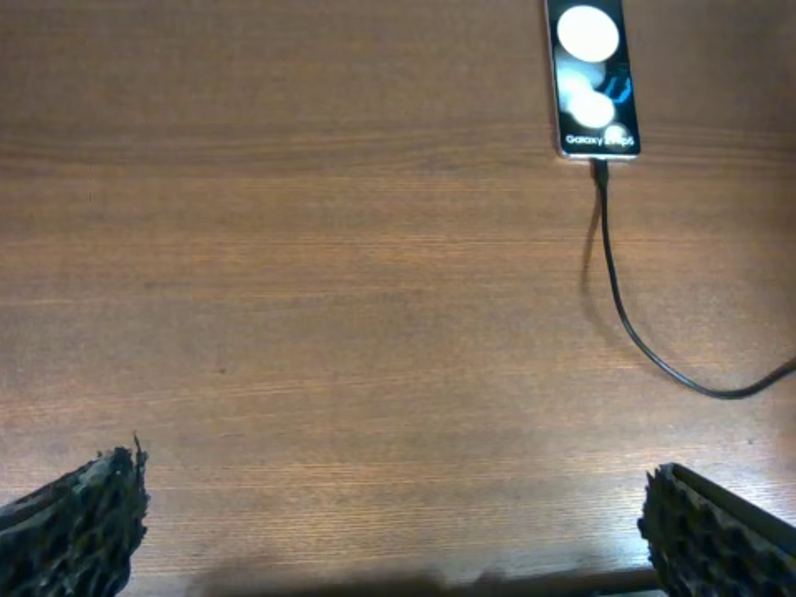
The phone located at (x=597, y=131) is how far from the camera (cm)? A rough figure will do.
45 centimeters

For the phone located at (x=597, y=131), what's the left/right correction for the gripper (cm)? A rough figure will do.
16 centimeters right

